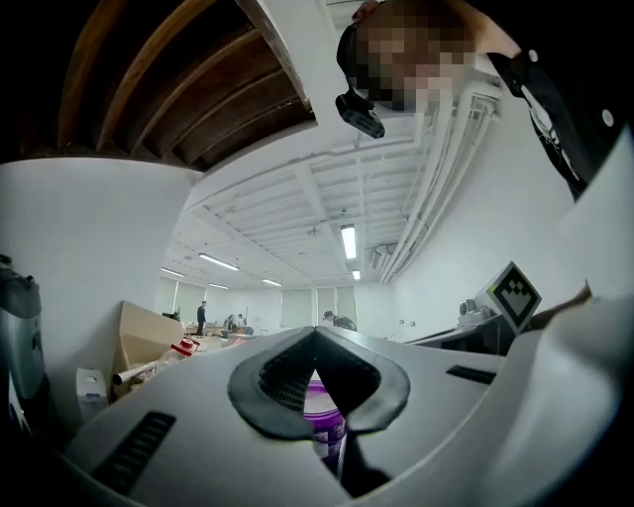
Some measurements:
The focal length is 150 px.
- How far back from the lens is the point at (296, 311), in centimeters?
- Maybe 481.2cm.
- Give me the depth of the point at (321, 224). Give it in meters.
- Around 2.052m.
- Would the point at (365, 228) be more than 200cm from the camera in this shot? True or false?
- True.
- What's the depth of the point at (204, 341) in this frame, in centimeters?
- Close to 410.1cm.
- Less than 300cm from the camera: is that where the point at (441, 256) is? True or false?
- True.
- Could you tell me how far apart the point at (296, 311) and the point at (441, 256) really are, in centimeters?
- It's about 430.8cm.
